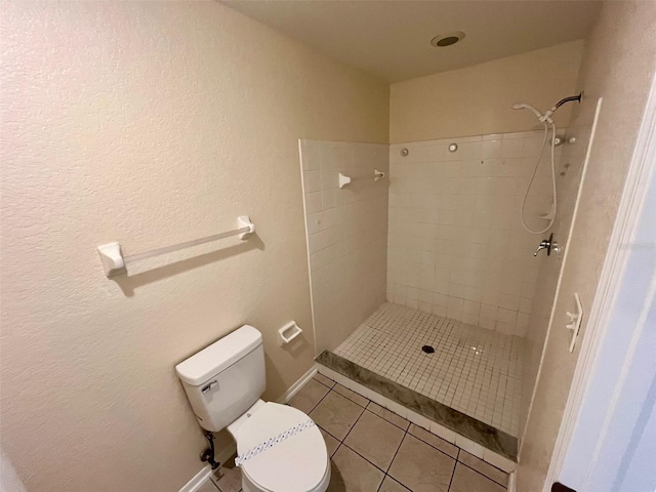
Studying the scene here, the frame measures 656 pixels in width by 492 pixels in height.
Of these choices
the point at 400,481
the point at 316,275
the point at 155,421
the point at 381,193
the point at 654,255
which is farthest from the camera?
the point at 381,193

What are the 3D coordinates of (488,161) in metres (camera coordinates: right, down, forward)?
(1.21, -0.64, 1.98)

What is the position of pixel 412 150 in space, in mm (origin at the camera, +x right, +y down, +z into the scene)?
(732, -829, 2283)

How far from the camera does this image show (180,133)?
3.41 feet

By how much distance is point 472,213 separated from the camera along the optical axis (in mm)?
2148

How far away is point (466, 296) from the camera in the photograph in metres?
2.33

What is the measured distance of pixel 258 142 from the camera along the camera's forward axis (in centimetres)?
132

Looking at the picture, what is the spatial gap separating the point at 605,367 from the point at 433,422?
1376mm

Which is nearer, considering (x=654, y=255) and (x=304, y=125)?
(x=654, y=255)

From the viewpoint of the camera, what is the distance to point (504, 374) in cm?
183

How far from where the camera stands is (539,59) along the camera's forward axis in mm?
1663

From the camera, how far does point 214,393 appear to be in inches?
45.2

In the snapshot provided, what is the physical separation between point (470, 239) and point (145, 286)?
2.24 m

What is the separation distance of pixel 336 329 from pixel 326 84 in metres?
1.76

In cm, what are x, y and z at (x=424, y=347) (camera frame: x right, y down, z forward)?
(77, 82, 211)

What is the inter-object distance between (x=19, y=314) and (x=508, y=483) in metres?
2.06

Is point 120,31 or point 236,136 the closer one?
point 120,31

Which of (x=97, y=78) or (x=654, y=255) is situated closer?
(x=654, y=255)

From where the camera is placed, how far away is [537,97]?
172 cm

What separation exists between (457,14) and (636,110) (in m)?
1.16

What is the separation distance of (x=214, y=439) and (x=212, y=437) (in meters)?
0.09

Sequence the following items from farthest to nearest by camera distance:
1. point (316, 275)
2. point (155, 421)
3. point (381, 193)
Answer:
point (381, 193), point (316, 275), point (155, 421)

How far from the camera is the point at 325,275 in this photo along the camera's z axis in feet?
6.31
